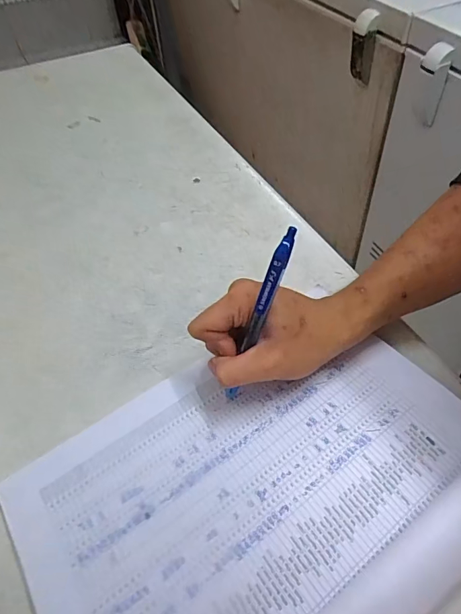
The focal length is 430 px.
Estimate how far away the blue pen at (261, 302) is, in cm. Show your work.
Opposite edges: (293, 226), (226, 396)
Physical size parallel to the image plane ~ 12.5 cm
Size in the image = sqrt((293 - 226)**2 + (396 - 226)**2) = 183 px
Depth = focal length * physical size / size in the image = 430 * 12.5 / 183 = 29.4 cm
